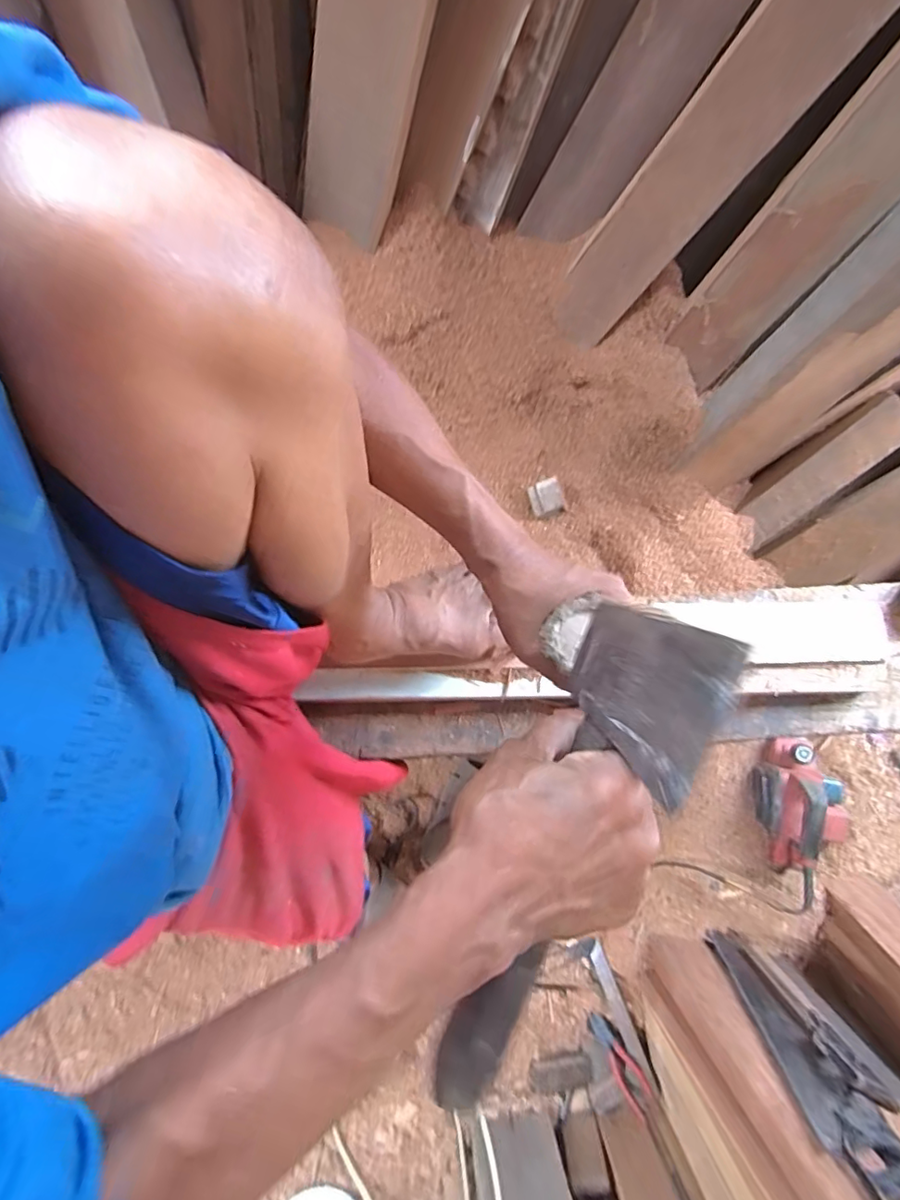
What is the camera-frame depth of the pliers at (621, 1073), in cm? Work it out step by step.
Opposite edges: (591, 1012), (647, 1117)
True size parallel to the image plane ~ 22.9 cm
Apparent size = sqrt((647 - 591)**2 + (1117 - 1012)**2) = 119 px
Focal length ~ 540 px
Depth = focal length * true size / apparent size = 540 * 22.9 / 119 = 103.9 cm
